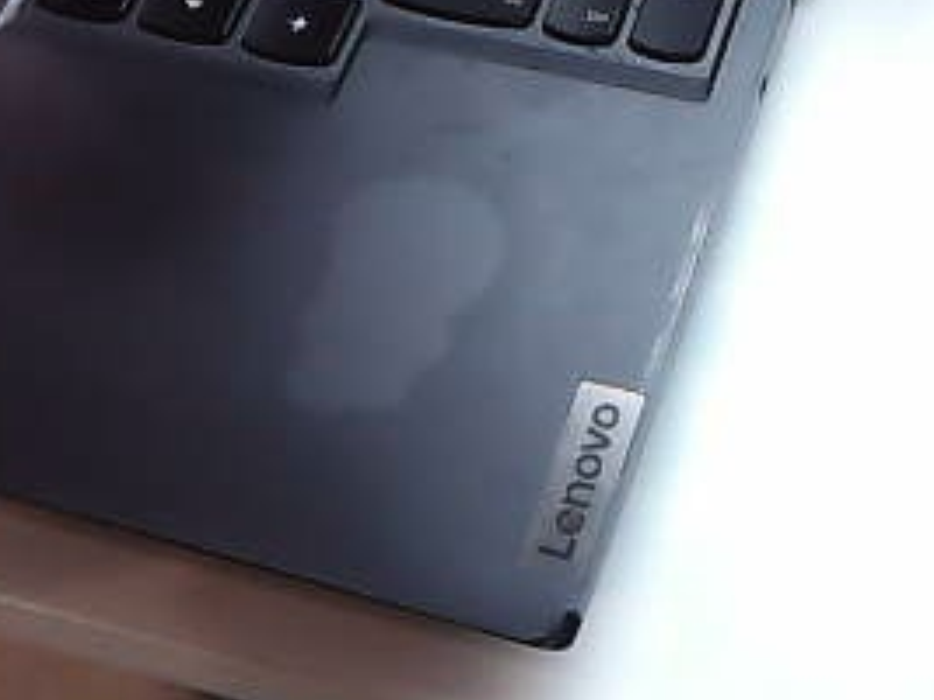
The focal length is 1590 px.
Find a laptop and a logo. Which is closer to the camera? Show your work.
Laptop: at (113, 40), depth ≈ 28.5 cm
Logo: at (603, 418), depth ≈ 24.0 cm
Compare the depths: 24.0 < 28.5
Answer: logo
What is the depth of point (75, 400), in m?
0.251
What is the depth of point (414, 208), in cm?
26.1
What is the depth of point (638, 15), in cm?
27.5
